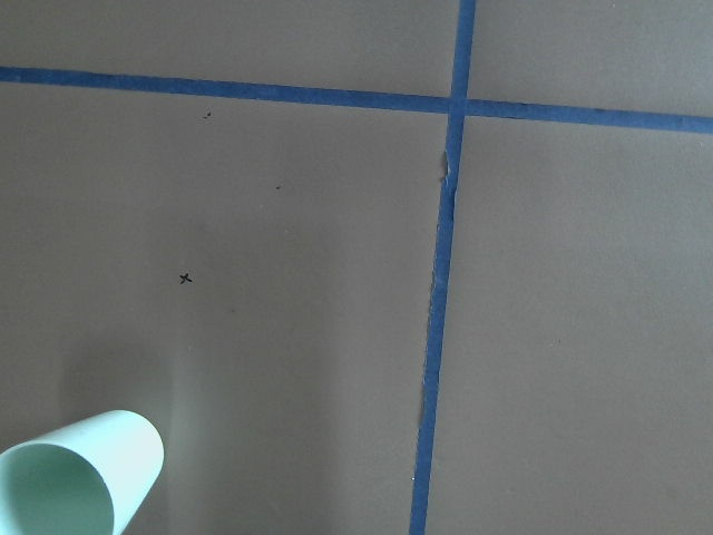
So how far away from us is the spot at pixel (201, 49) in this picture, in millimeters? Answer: 329 mm or so.
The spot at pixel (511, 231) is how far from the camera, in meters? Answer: 0.325 m.
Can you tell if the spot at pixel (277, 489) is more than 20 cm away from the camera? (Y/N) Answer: Y
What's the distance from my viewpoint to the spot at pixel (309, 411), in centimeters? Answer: Roughly 33.6 cm.
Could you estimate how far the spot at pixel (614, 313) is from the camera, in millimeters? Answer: 324 mm.
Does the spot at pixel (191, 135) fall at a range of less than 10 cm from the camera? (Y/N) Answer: N
